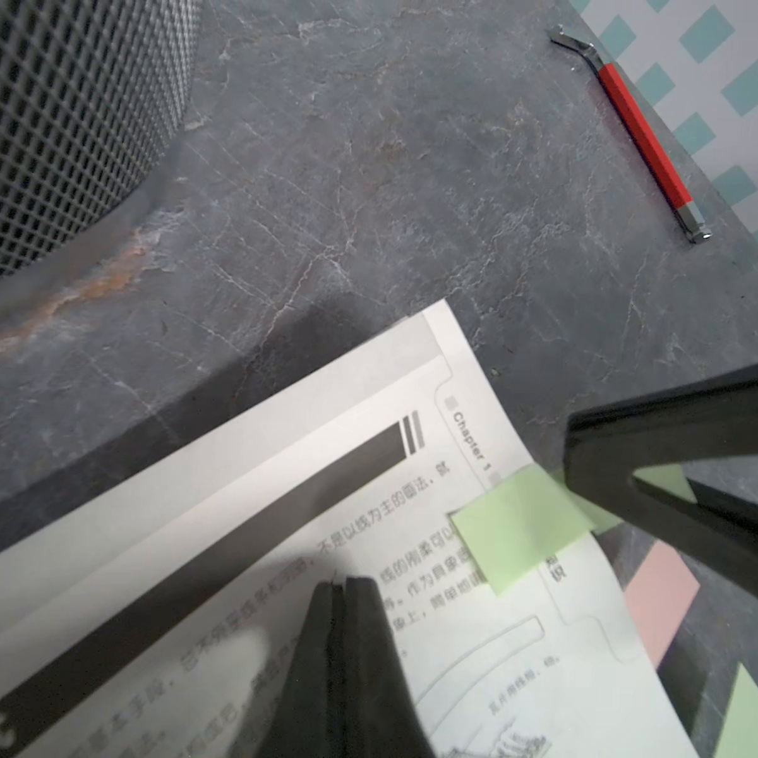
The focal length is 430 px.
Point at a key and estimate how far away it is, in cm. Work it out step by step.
Position in the image: (644, 138)
Edge pixels: (570, 35), (710, 237)
Apparent span = sqrt((710 - 570)^2 + (237 - 35)^2) = 246 px
Real span ≈ 18.1 cm
Distance from the camera = focal length * real span / apparent span = 430 * 18.1 / 246 = 31.6 cm
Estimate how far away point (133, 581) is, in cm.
8.7
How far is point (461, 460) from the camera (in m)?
0.122
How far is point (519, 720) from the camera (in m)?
0.107
